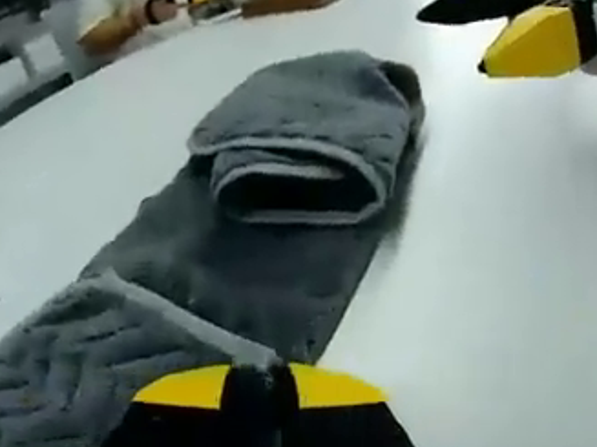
depth of the spot at x=426, y=81 relative to the spot at x=99, y=347, how much more
[cm]
19.2 cm.
How far away does the spot at x=512, y=135 sit from the point where this was shot? [cm]
22.6 cm.
depth from camera for the spot at x=196, y=212
[cm]
21.6 cm.
Estimate the distance between the camera and the spot at x=165, y=362. [cm]
13.2 cm.
what is distance of the spot at x=232, y=117 to the camera
[cm]
23.1 cm.
depth from camera for the spot at x=331, y=110
[cm]
21.0 cm.
